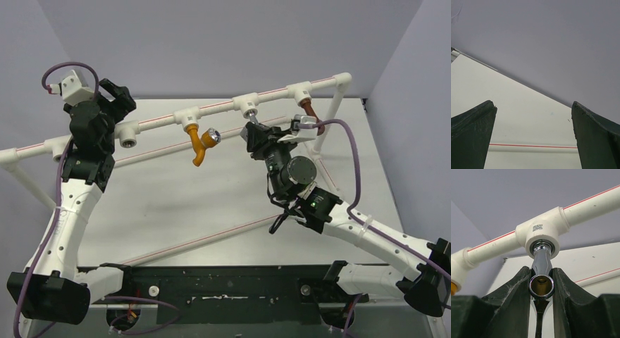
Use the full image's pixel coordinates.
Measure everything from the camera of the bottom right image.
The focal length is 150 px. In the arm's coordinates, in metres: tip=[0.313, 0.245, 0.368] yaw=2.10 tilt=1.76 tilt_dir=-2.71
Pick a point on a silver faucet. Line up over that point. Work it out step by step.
Silver faucet: at (541, 275)
Going straight down, the gripper lands at: (542, 271)
Gap right in the picture ≈ 0.006 m
Gap up in the picture ≈ -0.020 m
Picture right, in the arm's axes = (cos(yaw), sin(yaw)) = (cos(2.10), sin(2.10)) = (-0.505, 0.863)
Picture up, in the arm's axes = (-sin(yaw), cos(yaw)) = (-0.863, -0.505)
Move = gap right * picture right + gap up * picture up = 0.006 * (-0.505, 0.863) + (-0.020) * (-0.863, -0.505) = (0.014, 0.015) m
New position = tip + move = (0.313, 0.245) + (0.014, 0.015) = (0.327, 0.260) m
Distance to move = sqrt(0.014^2 + 0.015^2) = 0.021 m
Lined up to begin with (within 0.02 m)? 0.021 >= 0.02, so no
